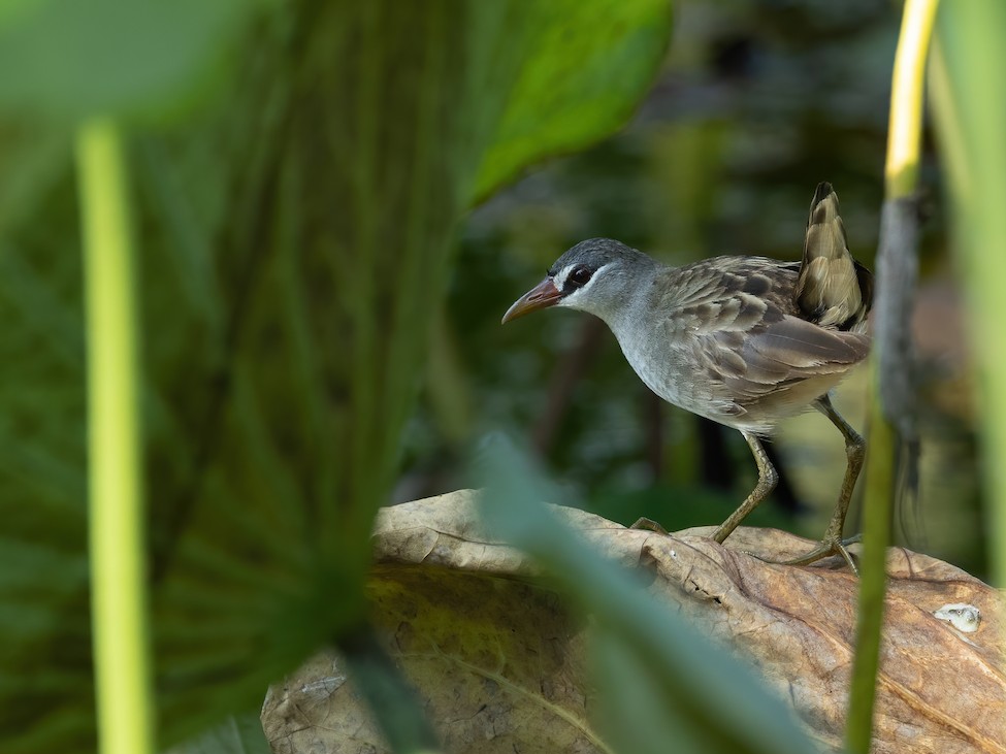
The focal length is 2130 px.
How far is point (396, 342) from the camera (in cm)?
41.3
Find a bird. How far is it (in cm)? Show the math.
Position in the image: (733, 338)
Edge pixels: (558, 260), (863, 438)
Size in pixels = √((863 − 558)² + (438 − 260)²) = 353 px
Physical size ≈ 13.2 cm
Depth = focal length × physical size ÷ size in pixels = 2130 × 13.2 ÷ 353 = 79.6 cm
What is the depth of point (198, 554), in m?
0.407
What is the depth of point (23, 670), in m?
0.406
